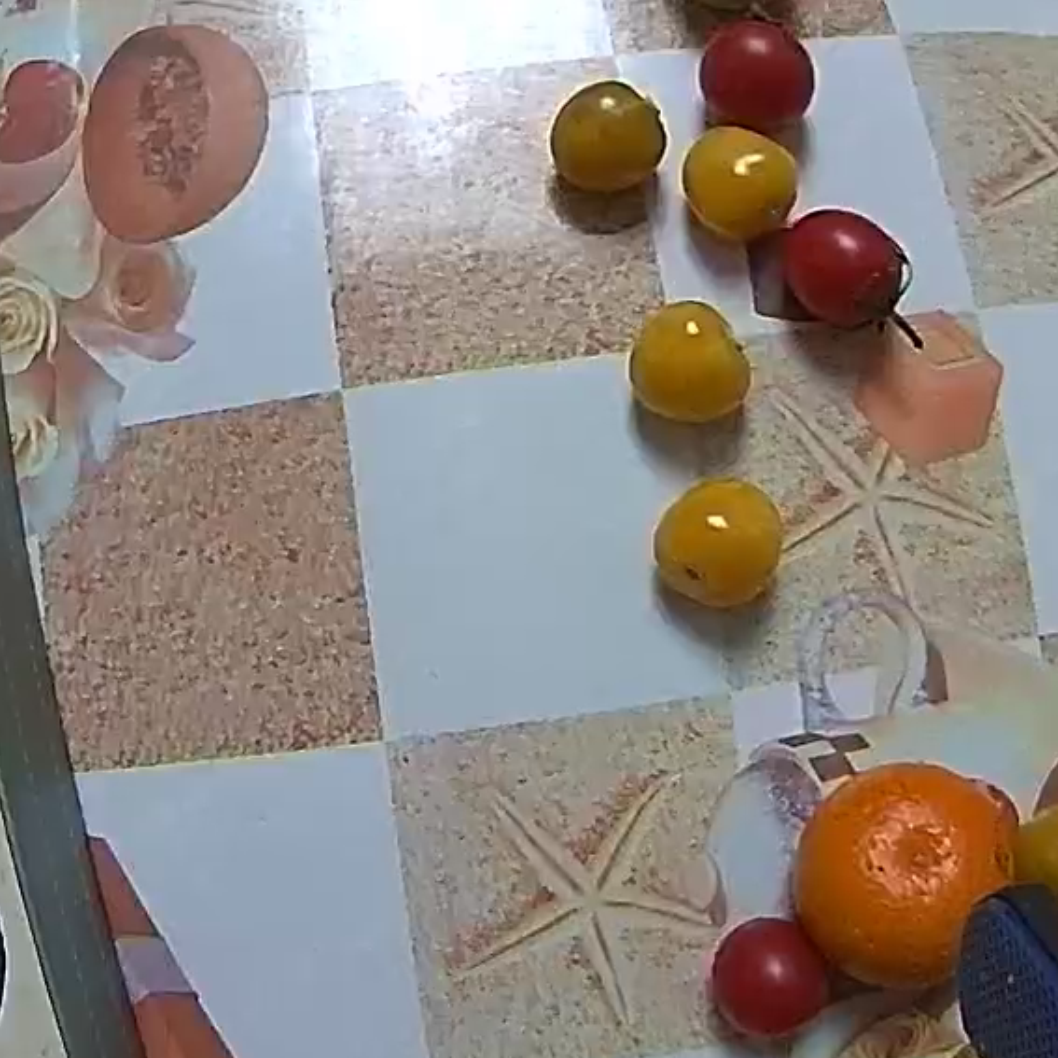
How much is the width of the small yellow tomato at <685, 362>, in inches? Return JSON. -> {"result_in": 0.8}
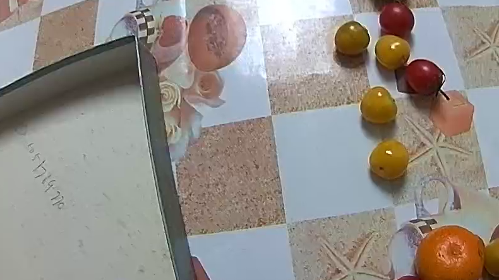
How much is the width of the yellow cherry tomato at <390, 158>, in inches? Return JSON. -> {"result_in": 0.9}
